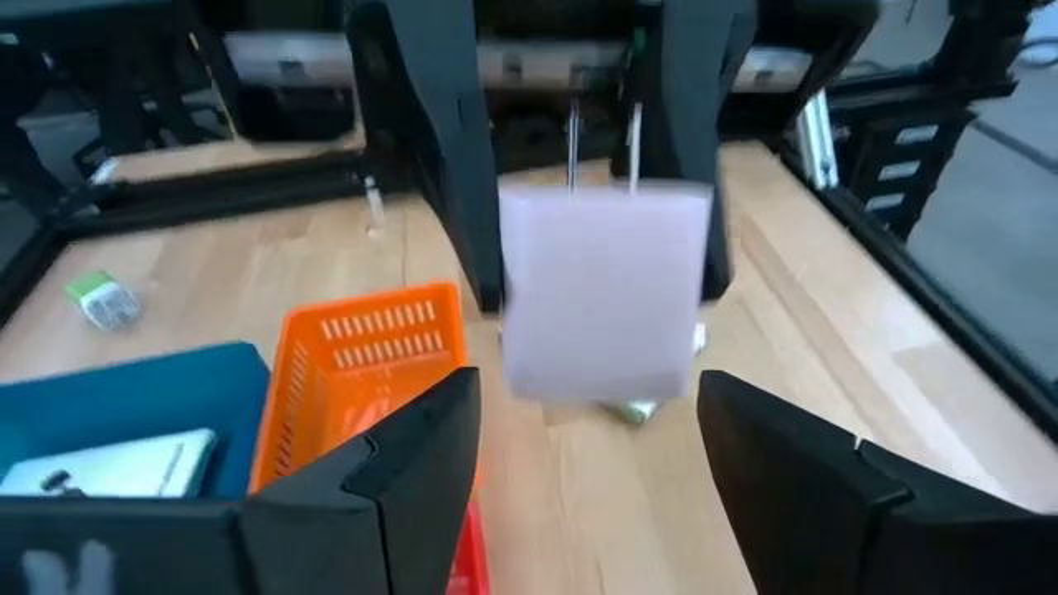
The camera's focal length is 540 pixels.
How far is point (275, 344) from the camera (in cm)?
40.3
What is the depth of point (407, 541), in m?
0.066
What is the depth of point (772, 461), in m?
0.081
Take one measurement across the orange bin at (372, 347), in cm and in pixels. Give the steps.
Real span ≈ 12.9 cm
Edges: (264, 409), (457, 293)
Span in pixels = √((457 - 264)² + (409 - 293)²) = 225 px
